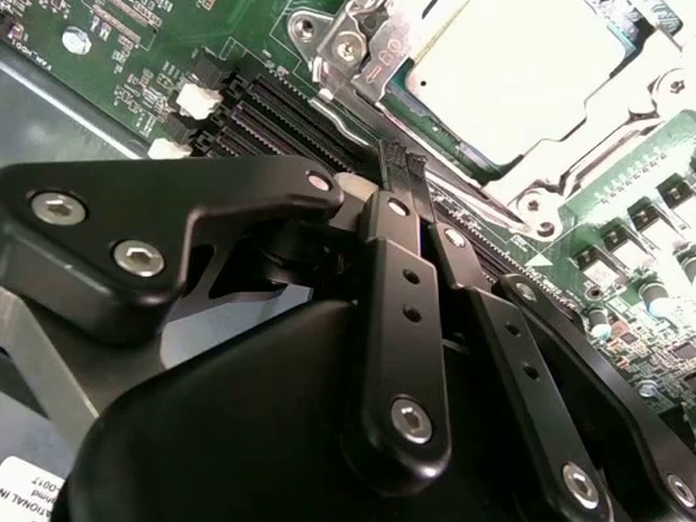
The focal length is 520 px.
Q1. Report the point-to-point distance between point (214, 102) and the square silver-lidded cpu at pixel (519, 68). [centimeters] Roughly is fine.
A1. 8 cm

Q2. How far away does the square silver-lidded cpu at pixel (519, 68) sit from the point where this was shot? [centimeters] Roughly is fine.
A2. 13 cm

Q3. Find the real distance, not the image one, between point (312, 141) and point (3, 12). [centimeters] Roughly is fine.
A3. 10 cm

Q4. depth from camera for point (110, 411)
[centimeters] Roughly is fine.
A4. 6 cm

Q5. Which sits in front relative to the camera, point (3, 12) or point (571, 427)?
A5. Point (571, 427)

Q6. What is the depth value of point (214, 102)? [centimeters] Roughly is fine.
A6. 14 cm

